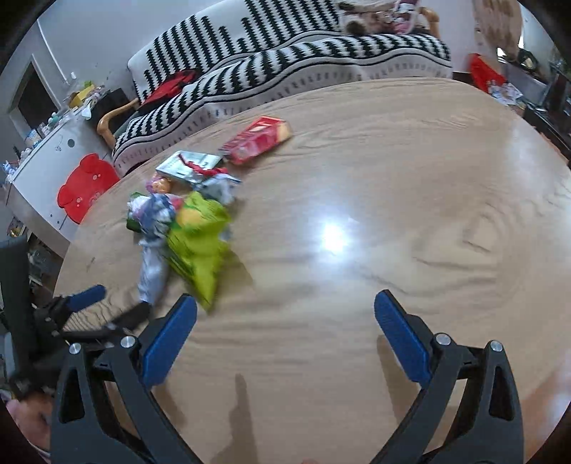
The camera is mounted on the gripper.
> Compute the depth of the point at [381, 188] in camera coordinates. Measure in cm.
19.6 cm
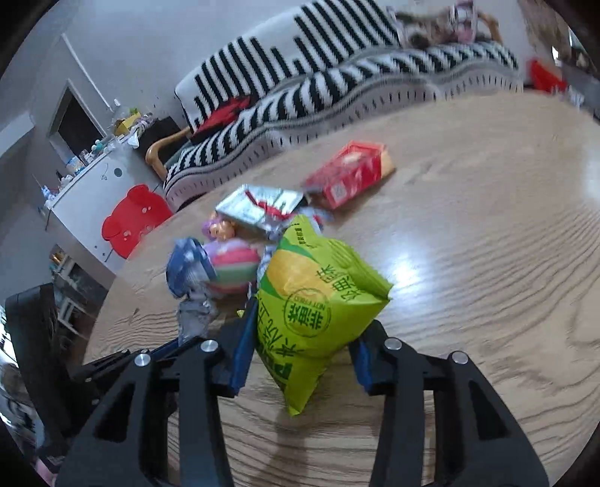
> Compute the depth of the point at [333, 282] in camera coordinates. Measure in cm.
8.5 cm
